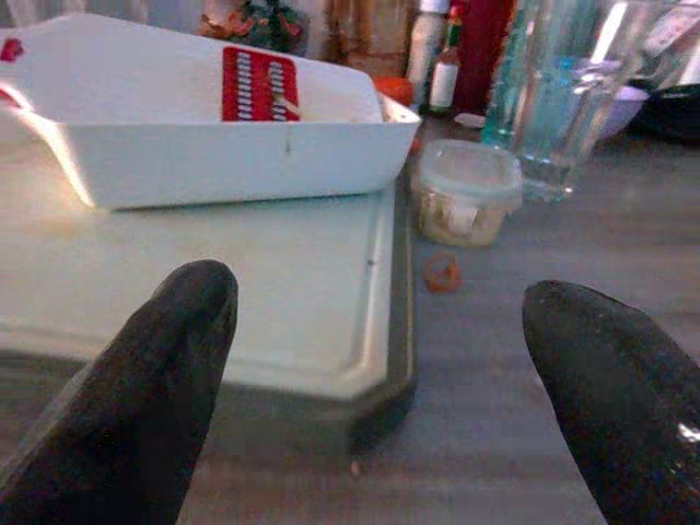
In terms of distance to the camera, between the pale cutting board near (x=275, y=284) and pixel (x=678, y=253) the larger belongs to pixel (x=678, y=253).
The distance from the camera to pixel (x=340, y=424) is 152 millimeters.
The z-distance from the camera to pixel (x=107, y=167) is 224 millimeters.
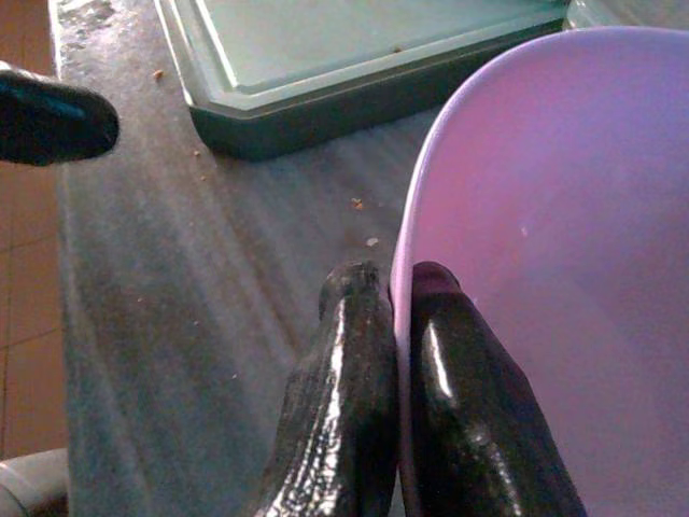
In terms of distance to the camera, between pixel (x=370, y=307) and the bowl near (x=560, y=183) the larger belongs to the bowl near (x=560, y=183).
The distance from the camera to pixel (x=247, y=94) is 188 millimeters.
The z-distance from the camera to pixel (x=280, y=367) is 145 millimeters.
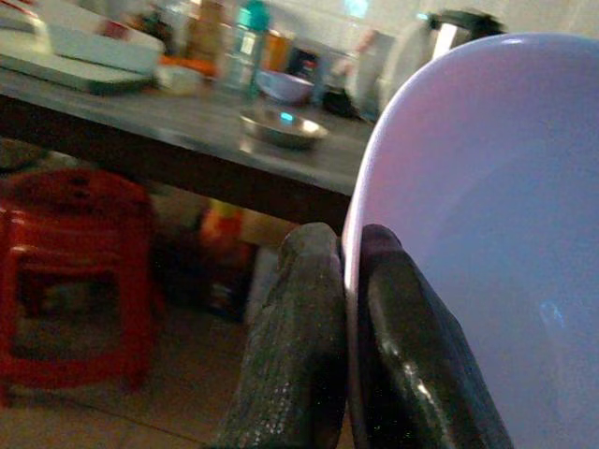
In terms of distance to the camera, between pixel (x=195, y=75) and pixel (x=148, y=410) the larger belongs to pixel (x=148, y=410).
The distance from the camera to pixel (x=262, y=331) is 63 millimeters.
The z-distance from the camera to pixel (x=41, y=183) is 866 millimeters.
